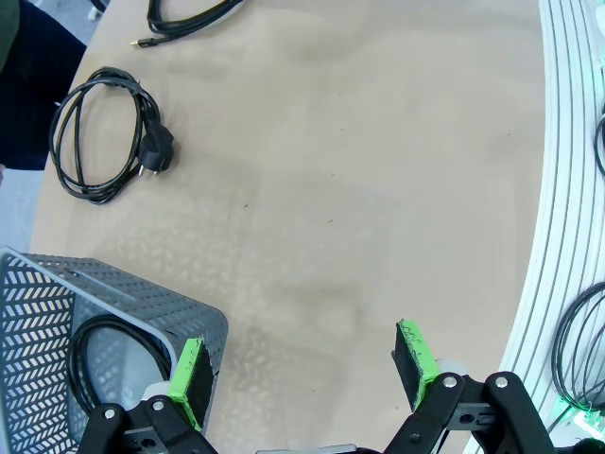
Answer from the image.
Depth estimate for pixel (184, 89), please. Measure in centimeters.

about 33.8 centimeters

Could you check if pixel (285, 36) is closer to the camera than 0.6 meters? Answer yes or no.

yes

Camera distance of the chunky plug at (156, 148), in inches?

about 12.0 inches

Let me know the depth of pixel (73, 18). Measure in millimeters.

about 1246 millimeters

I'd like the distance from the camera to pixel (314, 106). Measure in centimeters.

about 32.3 centimeters

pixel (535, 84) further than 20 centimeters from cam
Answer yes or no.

yes

